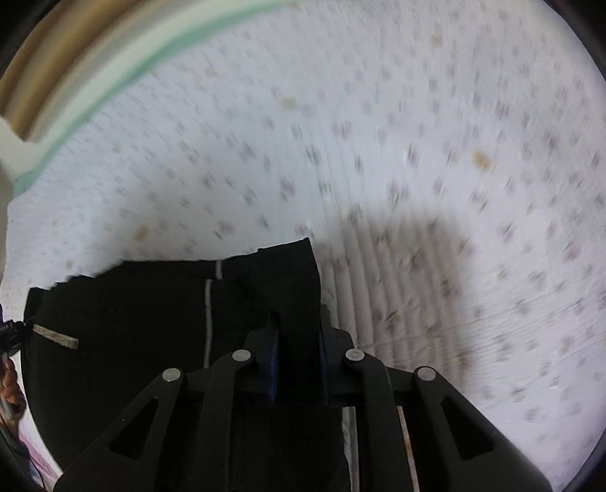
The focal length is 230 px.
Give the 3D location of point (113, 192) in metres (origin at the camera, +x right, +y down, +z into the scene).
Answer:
(-0.259, -0.082, 0.239)

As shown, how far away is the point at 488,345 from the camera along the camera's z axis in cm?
9.8

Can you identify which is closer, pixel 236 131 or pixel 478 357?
pixel 478 357

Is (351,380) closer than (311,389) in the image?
Yes

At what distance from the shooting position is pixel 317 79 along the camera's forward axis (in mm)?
196

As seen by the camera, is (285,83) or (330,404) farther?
(285,83)

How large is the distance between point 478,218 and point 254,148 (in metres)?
0.18

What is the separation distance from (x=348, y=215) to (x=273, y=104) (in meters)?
0.14

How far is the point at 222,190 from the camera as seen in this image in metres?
0.18

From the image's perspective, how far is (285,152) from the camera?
0.17m

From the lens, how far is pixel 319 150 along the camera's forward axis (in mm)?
167

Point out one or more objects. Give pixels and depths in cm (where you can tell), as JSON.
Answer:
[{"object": "garment", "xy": [131, 321]}, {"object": "quilt", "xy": [417, 151], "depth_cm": 14.6}]

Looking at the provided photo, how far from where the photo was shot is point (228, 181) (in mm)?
181

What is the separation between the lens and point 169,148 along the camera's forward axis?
0.734 feet

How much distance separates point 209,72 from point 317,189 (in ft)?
0.97

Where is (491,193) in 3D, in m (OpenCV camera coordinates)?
(0.136, -0.041, 0.122)

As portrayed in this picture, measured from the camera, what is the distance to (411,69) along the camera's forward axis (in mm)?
171

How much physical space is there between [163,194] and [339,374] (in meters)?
0.22
